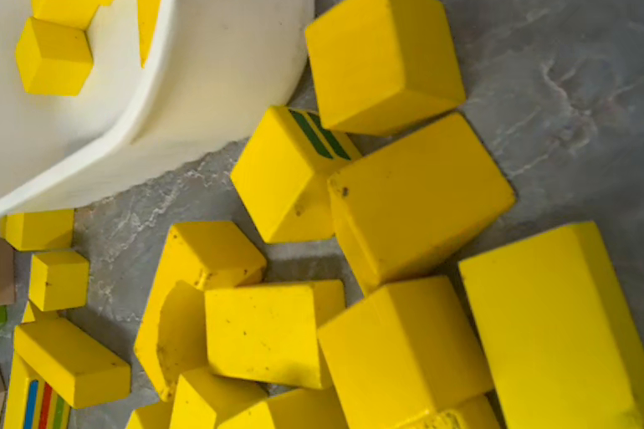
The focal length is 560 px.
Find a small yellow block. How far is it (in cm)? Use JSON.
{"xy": [384, 61], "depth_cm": 14.1}
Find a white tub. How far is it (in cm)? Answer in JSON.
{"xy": [38, 151], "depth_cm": 34.3}
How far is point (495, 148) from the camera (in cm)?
15.0
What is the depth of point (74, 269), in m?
0.33
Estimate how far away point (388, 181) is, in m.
0.15
